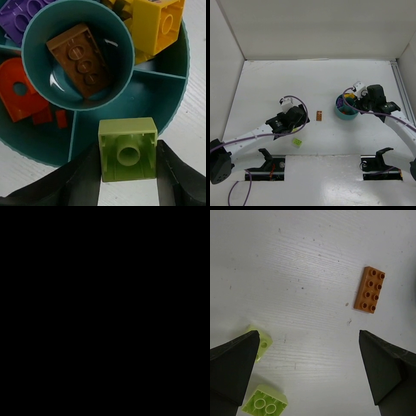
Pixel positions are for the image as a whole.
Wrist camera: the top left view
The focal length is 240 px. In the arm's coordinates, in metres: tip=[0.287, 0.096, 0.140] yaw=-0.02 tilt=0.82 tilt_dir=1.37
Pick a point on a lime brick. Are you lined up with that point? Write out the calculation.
Lime brick: pixel (127, 149)
Spot straight below the gripper: (129, 146)
Error right in the picture ≈ -0.003 m
Error up in the picture ≈ 0.000 m
Picture right, in the arm's axes = (cos(yaw), sin(yaw)) = (cos(-0.02), sin(-0.02)) = (1.000, -0.020)
Picture up, in the arm's axes = (-sin(yaw), cos(yaw)) = (0.020, 1.000)
Move = error right · picture right + error up · picture up = -0.003 · (1.000, -0.020) + 0.000 · (0.020, 1.000) = (-0.003, 0.000) m
Goal = tip + move = (0.287, 0.096) + (-0.003, 0.000) = (0.284, 0.096) m
Length of the move = √((-0.003)² + 0.000²) = 0.003 m
Lined up (within 0.02 m)? 0.003 < 0.02, so yes
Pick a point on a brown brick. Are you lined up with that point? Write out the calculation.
Brown brick: pixel (80, 58)
Spot straight below the gripper: (129, 146)
Error right in the picture ≈ -0.030 m
Error up in the picture ≈ 0.060 m
Picture right, in the arm's axes = (cos(yaw), sin(yaw)) = (cos(-0.02), sin(-0.02)) = (1.000, -0.020)
Picture up, in the arm's axes = (-sin(yaw), cos(yaw)) = (0.020, 1.000)
Move = error right · picture right + error up · picture up = -0.030 · (1.000, -0.020) + 0.060 · (0.020, 1.000) = (-0.029, 0.061) m
Goal = tip + move = (0.287, 0.096) + (-0.029, 0.061) = (0.258, 0.157) m
Length of the move = √((-0.029)² + 0.061²) = 0.068 m
Lined up (within 0.02 m)? 0.068 ≥ 0.02, so no
